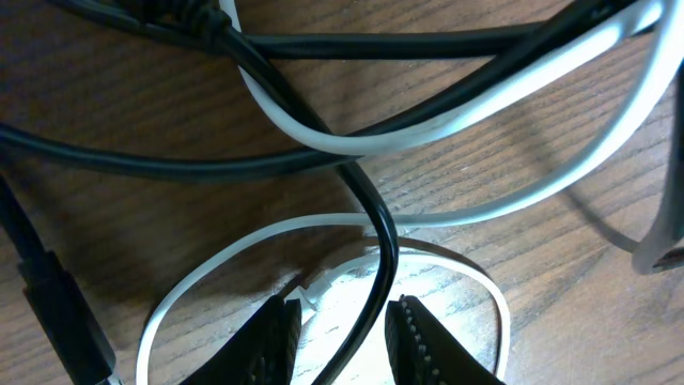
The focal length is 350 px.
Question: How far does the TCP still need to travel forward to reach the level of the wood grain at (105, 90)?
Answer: 0.5 in

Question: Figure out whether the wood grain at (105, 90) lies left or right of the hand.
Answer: left

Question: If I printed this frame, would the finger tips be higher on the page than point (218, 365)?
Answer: yes

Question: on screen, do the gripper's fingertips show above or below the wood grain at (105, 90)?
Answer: below

